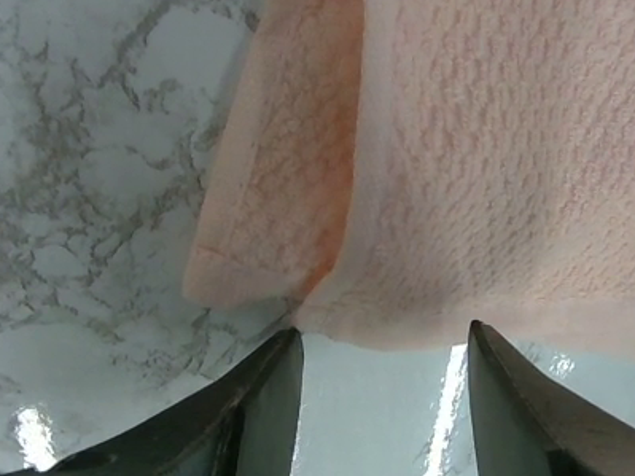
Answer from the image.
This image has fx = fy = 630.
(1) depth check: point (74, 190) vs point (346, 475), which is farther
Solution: point (346, 475)
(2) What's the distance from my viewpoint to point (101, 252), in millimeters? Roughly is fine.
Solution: about 128 mm
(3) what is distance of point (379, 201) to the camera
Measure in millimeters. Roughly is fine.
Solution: about 136 mm
